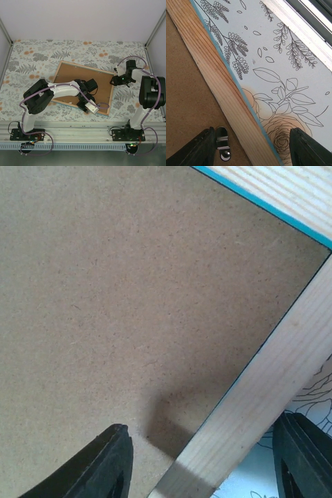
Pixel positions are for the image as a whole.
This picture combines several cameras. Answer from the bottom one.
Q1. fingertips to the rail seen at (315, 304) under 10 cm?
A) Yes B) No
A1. A

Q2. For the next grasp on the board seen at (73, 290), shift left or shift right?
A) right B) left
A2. B

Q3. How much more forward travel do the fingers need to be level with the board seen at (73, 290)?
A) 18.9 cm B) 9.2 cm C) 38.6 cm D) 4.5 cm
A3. D

